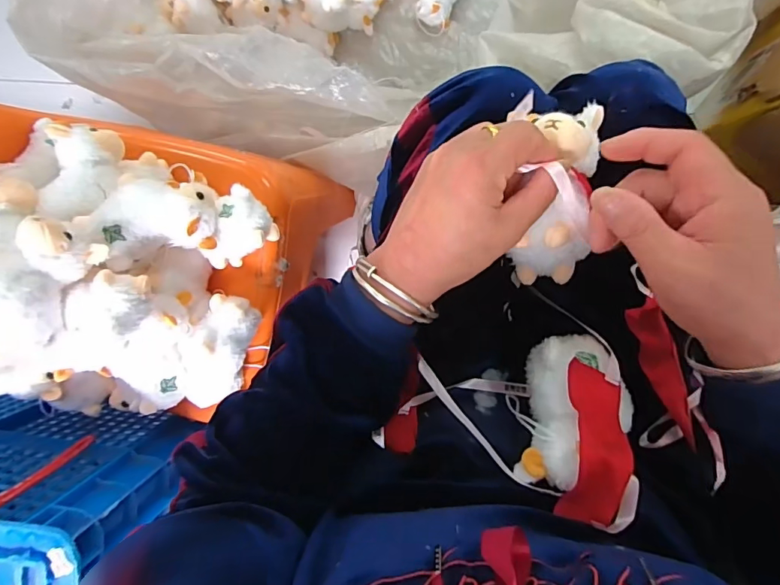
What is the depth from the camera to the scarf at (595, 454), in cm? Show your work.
Opposite edges: (604, 374), (589, 524)
True size parallel to the image plane ≈ 10.2 cm
Size in pixels = sqrt((604 - 589)^2 + (524 - 374)^2) = 151 px
Focal length ≈ 460 px
Distance = focal length * true size / size in pixels = 460 * 10.2 / 151 = 31.1 cm
